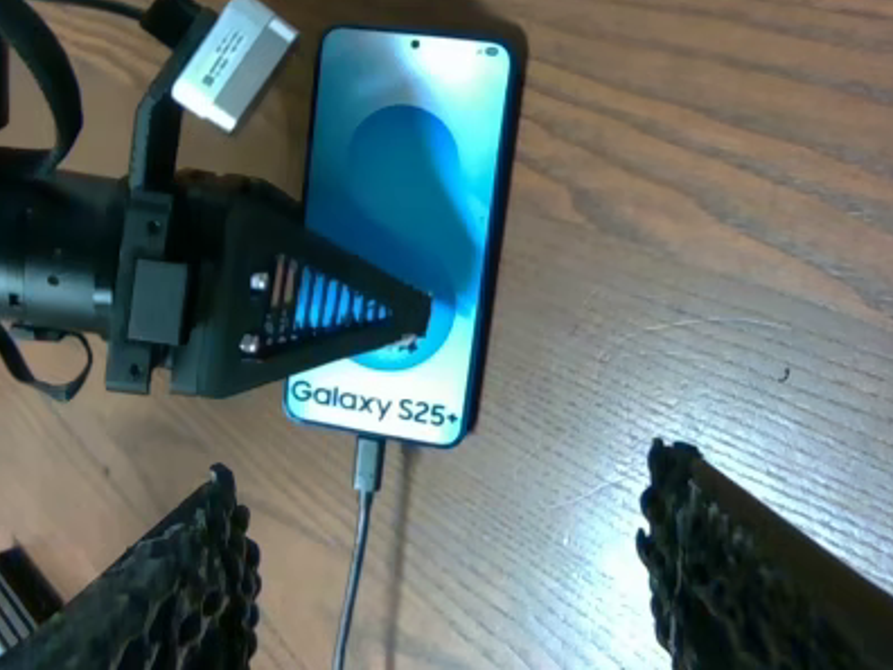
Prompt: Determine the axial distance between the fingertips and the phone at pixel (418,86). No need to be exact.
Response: Close to 21 centimetres.

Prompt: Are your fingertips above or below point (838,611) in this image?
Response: In the image, the fingertips are above point (838,611).

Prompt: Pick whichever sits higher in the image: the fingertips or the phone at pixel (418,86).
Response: In the image, the phone at pixel (418,86) appears higher than the fingertips.

